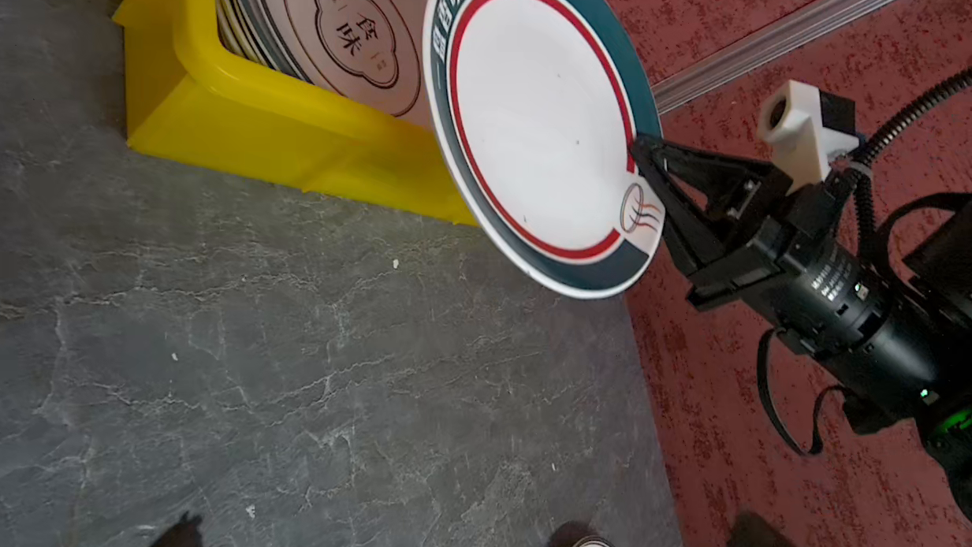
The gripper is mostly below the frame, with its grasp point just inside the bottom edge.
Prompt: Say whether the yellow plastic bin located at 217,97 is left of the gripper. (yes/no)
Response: yes

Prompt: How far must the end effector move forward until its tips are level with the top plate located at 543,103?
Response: ~23.7cm

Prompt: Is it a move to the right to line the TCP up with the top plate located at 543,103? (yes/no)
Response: yes

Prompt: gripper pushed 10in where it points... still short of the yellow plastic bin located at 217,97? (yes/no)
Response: no

